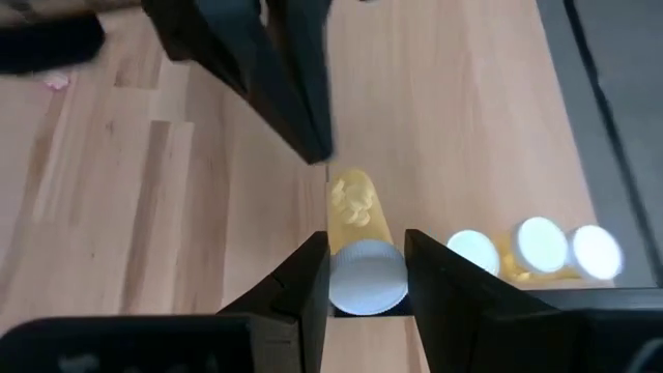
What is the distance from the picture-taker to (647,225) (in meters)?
1.44

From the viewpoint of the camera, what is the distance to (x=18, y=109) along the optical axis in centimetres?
33.4

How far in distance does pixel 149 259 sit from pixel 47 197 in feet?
0.38

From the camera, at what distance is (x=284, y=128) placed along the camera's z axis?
133mm

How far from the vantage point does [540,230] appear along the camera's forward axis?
159mm

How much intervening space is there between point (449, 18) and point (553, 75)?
0.10 m

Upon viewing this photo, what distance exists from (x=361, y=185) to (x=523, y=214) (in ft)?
0.47

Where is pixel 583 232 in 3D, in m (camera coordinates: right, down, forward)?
(0.121, 0.023, 0.164)

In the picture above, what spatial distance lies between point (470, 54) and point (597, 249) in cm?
17.4

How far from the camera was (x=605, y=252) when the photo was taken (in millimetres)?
162

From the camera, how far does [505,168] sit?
0.781ft

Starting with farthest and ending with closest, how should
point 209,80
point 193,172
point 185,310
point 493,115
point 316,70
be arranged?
point 209,80 → point 193,172 → point 185,310 → point 493,115 → point 316,70

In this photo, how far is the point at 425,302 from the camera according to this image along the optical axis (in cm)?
8.2

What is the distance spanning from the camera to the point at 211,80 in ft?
1.25

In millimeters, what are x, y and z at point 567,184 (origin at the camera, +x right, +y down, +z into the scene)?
(167, -1, 242)

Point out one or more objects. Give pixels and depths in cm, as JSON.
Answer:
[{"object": "yellow medicine bottle", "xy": [354, 211], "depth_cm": 12.9}]

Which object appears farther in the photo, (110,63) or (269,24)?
(110,63)

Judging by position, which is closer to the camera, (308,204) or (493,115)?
(493,115)
